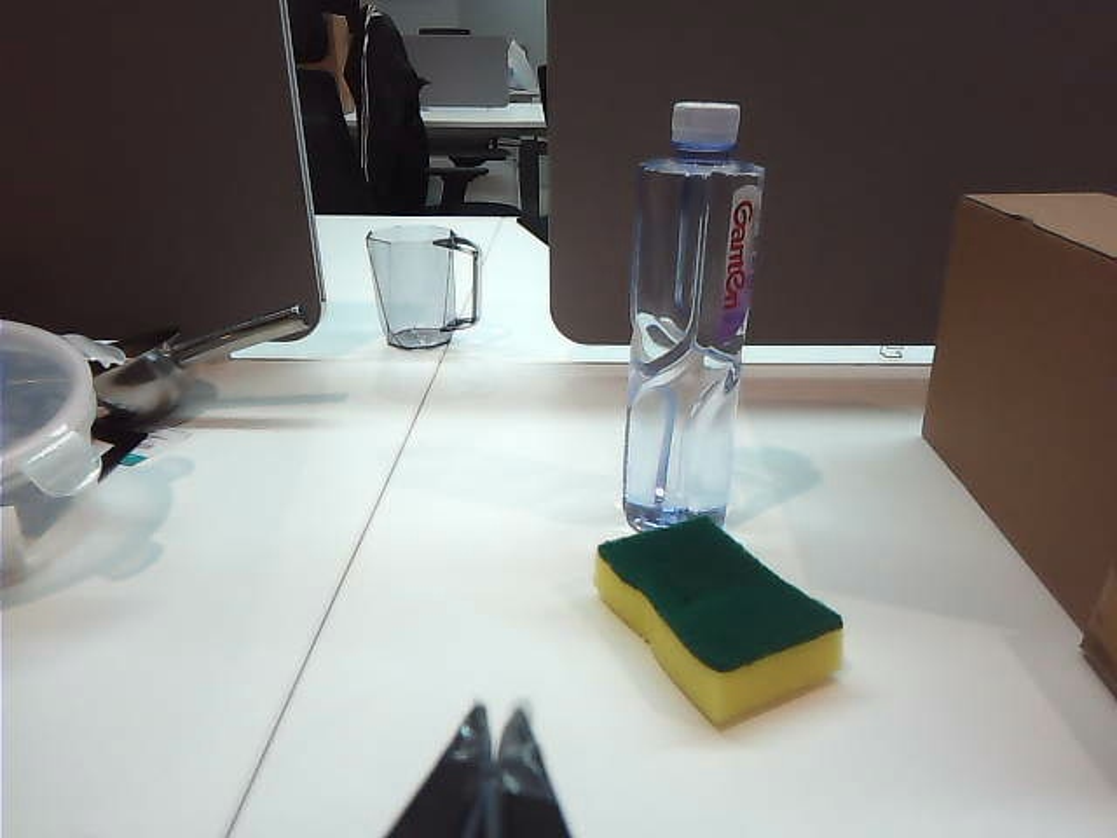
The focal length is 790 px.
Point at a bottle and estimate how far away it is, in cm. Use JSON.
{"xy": [688, 322], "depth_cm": 40.4}
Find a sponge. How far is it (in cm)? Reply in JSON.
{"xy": [719, 615], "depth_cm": 35.0}
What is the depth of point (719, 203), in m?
0.38
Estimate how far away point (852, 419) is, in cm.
61.3
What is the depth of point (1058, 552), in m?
0.41
